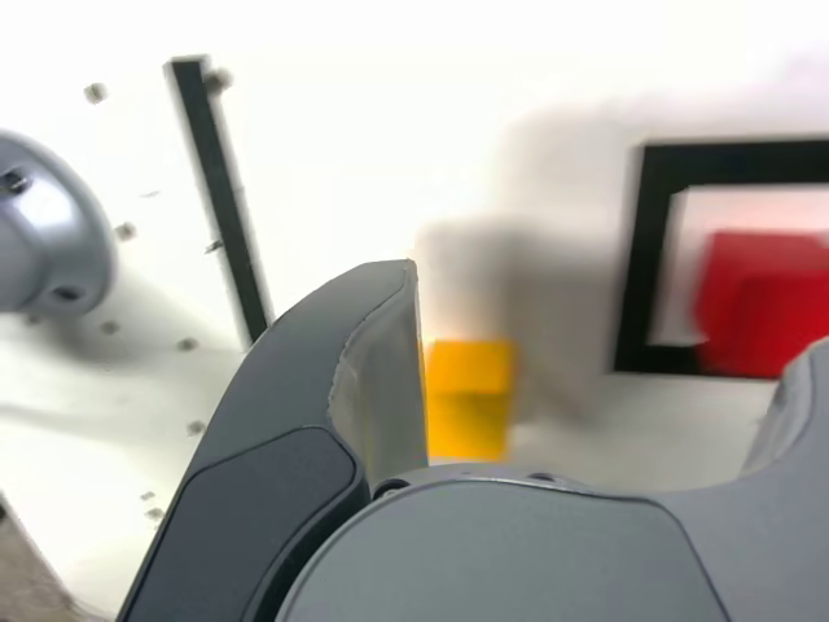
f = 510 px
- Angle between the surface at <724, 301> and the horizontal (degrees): 90
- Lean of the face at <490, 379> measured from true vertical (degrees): 4
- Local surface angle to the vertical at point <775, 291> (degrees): 87
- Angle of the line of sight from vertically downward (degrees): 32
